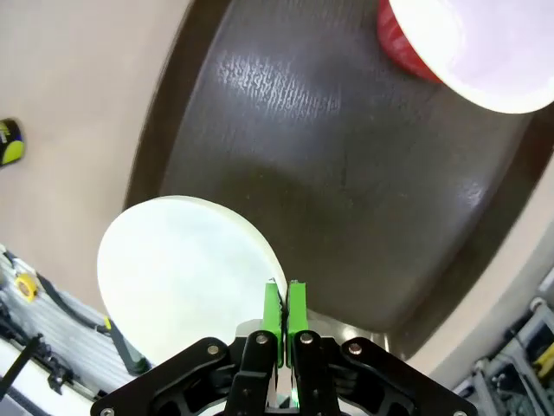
Of the tray @ (347,174) and the cup @ (467,42), which is a longer way from the camera?
Answer: The tray is further.
Estimate the distance between the camera and the point at (415,400).
Answer: The point at (415,400) sits about 7.6 cm away.
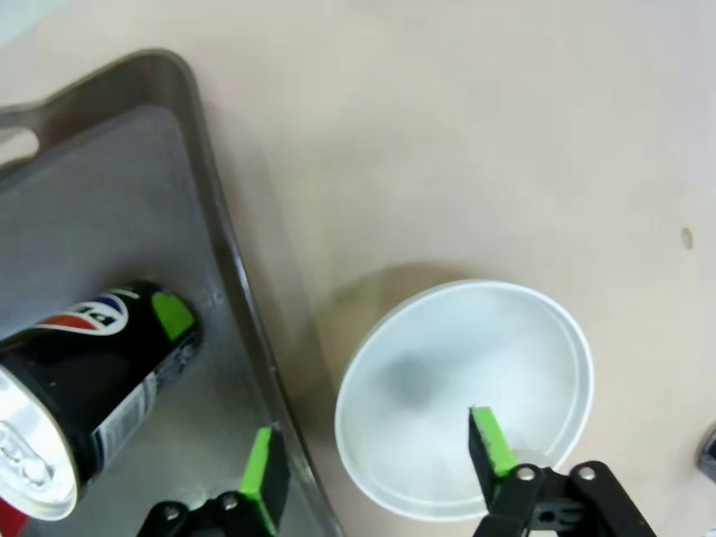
Of the black can @ (101,369) and the small white bowl @ (448,358), which is a longer way from the camera?
Answer: The small white bowl is further.
Estimate the distance between the camera and the point at (410,327).
Answer: The point at (410,327) sits about 18.9 cm away.
